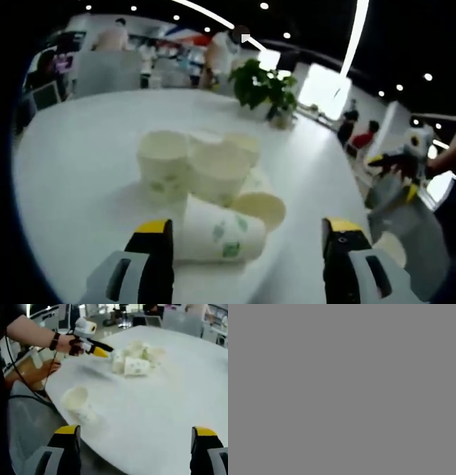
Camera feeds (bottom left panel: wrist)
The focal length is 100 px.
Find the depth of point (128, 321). 4.198 meters
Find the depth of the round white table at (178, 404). 0.255 meters
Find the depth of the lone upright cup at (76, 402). 0.247 meters
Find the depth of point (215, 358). 0.400 meters
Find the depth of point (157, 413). 0.253 meters
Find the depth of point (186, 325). 0.742 meters
